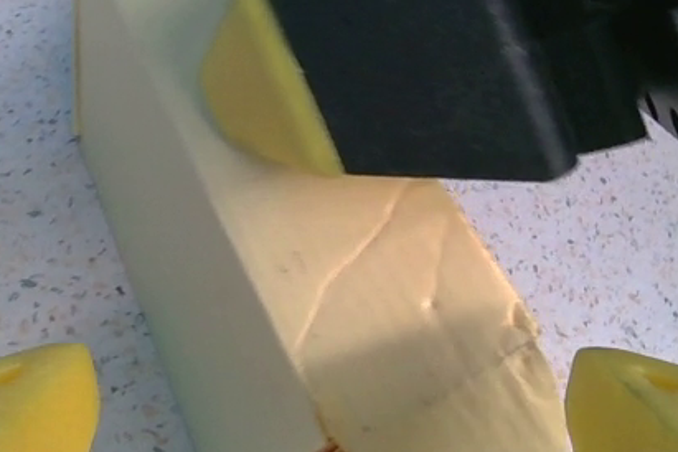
Operator: How much further along its pointing direction must the tool tip go to reach the level of the paper box located at (291, 296), in centimetres? Just the number.
Robot: 2.5
Operator: Is the paper box located at (291, 296) within 2 centimetres of the gripper's line of approach?
Robot: Yes
